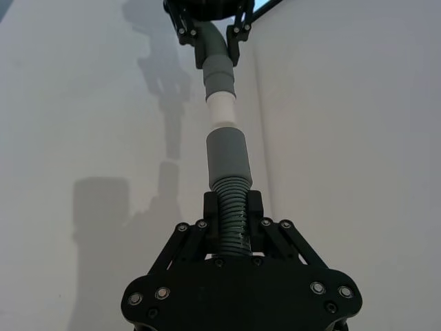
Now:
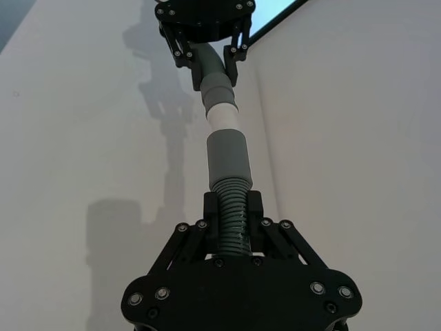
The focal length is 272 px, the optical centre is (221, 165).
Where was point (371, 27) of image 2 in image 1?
[372, 12]
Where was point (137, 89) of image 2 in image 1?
[136, 64]
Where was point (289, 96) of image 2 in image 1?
[287, 79]
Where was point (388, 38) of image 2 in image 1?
[388, 25]
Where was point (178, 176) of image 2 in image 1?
[175, 154]
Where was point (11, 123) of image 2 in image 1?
[10, 94]
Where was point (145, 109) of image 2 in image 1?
[144, 86]
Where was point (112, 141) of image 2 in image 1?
[111, 117]
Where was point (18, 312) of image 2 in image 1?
[24, 275]
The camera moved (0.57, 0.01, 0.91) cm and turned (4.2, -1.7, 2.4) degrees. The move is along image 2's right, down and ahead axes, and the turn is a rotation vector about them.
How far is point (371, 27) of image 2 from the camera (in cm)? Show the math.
Same point in image 1: (372, 12)
Lens distortion: small
With the camera's turn undone = (372, 12) rotated by (-4.2, 1.7, -2.4) degrees = (371, 29)
Shift in y = 29 - 27 = 2 px, too small to triangulate
Estimated depth ≈ 53.5 cm
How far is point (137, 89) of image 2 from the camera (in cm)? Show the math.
Same point in image 1: (136, 64)
Lens distortion: small
With the camera's turn undone = (136, 64) rotated by (-4.2, 1.7, -2.4) degrees = (143, 90)
Shift in x = 143 - 137 = 6 px, too small to triangulate
Estimated depth ≈ 38.0 cm
